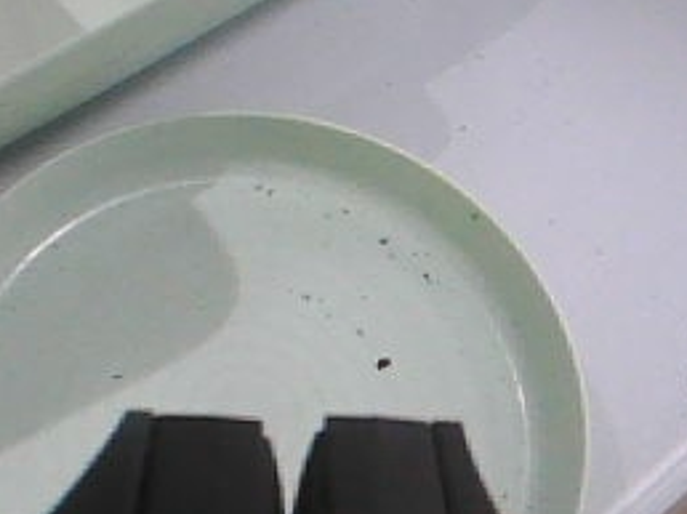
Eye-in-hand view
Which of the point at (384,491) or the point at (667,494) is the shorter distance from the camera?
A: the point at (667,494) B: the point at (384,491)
B
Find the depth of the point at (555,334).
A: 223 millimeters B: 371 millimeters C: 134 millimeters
B
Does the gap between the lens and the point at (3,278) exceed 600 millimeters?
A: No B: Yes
A
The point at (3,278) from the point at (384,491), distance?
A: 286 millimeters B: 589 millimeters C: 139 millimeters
A
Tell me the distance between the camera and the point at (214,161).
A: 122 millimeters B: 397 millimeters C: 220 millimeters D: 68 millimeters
B
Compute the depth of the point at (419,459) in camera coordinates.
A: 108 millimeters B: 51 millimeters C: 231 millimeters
A
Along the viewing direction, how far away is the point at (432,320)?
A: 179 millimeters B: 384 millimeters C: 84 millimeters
B
